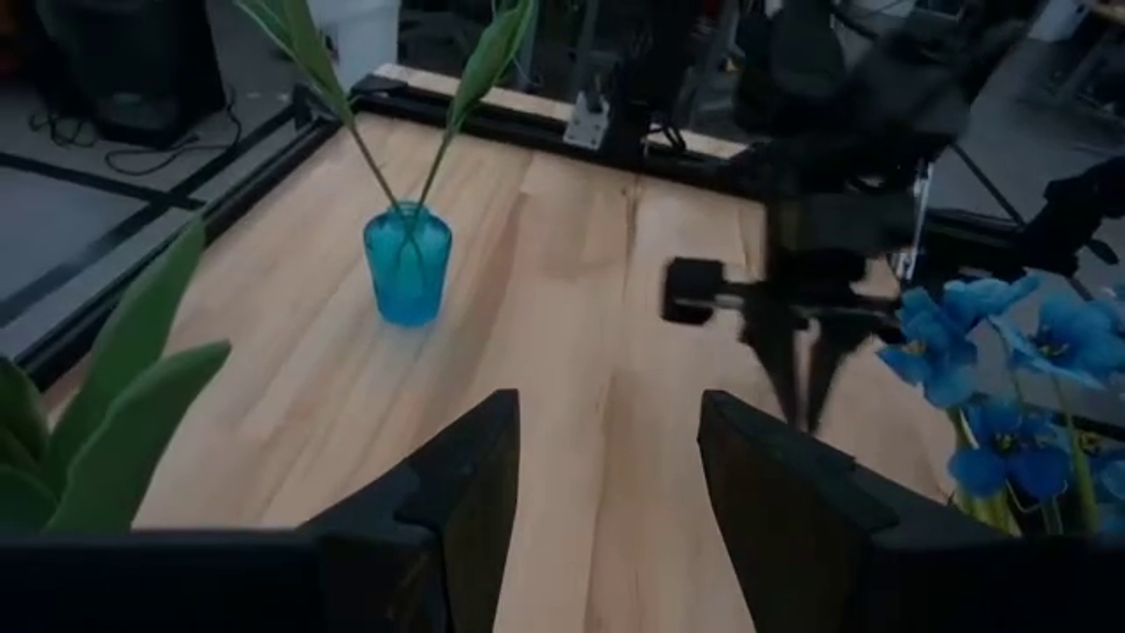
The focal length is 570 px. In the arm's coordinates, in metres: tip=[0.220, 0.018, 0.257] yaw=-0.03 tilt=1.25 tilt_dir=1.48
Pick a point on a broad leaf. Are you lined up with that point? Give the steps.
Broad leaf: pixel (29, 415)
Where the gripper would land, going straight down: below the image
Gap right in the image: about -0.127 m
Gap up in the image: about 0.012 m
Image right, in the arm's axes = (cos(yaw), sin(yaw)) = (cos(-0.03), sin(-0.03)) = (1.000, -0.030)
Image up, in the arm's axes = (-sin(yaw), cos(yaw)) = (0.030, 1.000)
Move = gap right * image right + gap up * image up = -0.127 * (1.000, -0.030) + 0.012 * (0.030, 1.000) = (-0.127, 0.016) m
Target = tip + move = (0.220, 0.018) + (-0.127, 0.016) = (0.093, 0.034) m
Distance to move = sqrt((-0.127)^2 + 0.016^2) = 0.128 m
Lined up (within 0.02 m)? 0.128 >= 0.02, so no
